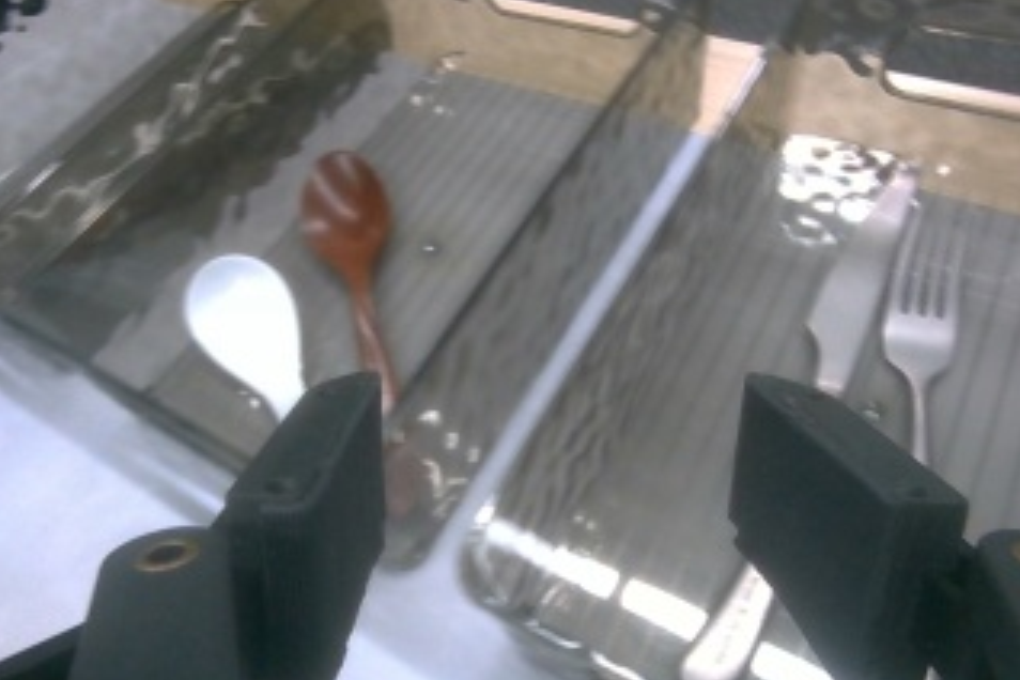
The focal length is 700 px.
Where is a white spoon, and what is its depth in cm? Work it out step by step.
Pixel: (238, 303)
Edges: (218, 365), (290, 293)
Size in the image = √((290 - 218)² + (365 - 293)²) = 102 px
Actual size ≈ 4.2 cm
Depth = focal length × actual size / size in the image = 700 × 4.2 / 102 = 28.8 cm
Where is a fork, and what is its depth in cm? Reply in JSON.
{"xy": [918, 312], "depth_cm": 26.0}
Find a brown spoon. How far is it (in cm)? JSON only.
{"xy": [344, 203], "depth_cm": 31.0}
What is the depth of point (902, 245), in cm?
27.7
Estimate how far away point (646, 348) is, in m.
0.24
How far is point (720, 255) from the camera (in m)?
0.29
